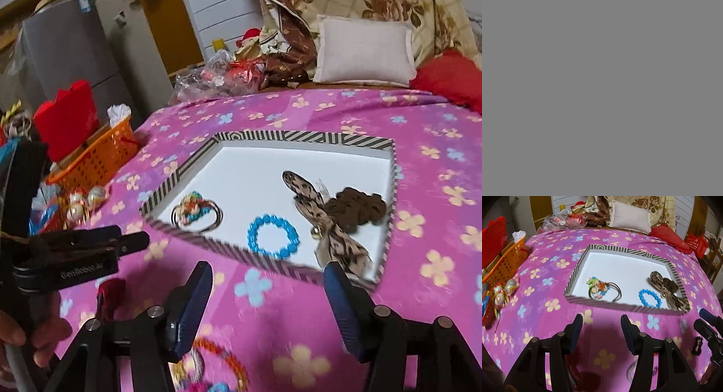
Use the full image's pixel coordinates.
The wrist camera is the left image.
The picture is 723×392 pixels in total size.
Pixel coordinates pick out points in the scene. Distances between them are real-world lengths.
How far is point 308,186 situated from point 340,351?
0.17 metres

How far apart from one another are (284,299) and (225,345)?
0.07 m

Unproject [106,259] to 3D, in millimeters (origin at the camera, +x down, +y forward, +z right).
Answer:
(43, 138, -97)

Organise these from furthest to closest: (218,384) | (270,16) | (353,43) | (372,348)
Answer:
1. (270,16)
2. (353,43)
3. (218,384)
4. (372,348)

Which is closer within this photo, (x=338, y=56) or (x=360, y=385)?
(x=360, y=385)

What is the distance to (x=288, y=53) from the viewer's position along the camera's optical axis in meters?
0.79

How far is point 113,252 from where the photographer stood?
144 millimetres

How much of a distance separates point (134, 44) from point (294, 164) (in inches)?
67.79

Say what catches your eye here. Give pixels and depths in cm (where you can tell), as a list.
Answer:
- brown scrunchie [359, 208]: 20.6 cm
- orange basket [97, 160]: 54.4 cm
- striped-rim tray [299, 137]: 35.8 cm
- multicolour bracelet [218, 371]
- leopard-print bow [311, 197]: 23.7 cm
- blue bead bracelet [273, 236]

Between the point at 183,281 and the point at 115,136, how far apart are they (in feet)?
1.71

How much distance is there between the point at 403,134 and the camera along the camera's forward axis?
13.04 inches

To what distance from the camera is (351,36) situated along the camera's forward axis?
0.67m

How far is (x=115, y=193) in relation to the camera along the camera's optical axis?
493mm

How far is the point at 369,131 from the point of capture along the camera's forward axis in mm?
369

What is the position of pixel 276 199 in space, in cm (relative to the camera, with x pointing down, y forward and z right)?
(0.4, 30.2, 4.8)

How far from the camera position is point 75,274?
0.12m

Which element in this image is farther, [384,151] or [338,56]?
[338,56]

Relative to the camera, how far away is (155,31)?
45.25 inches
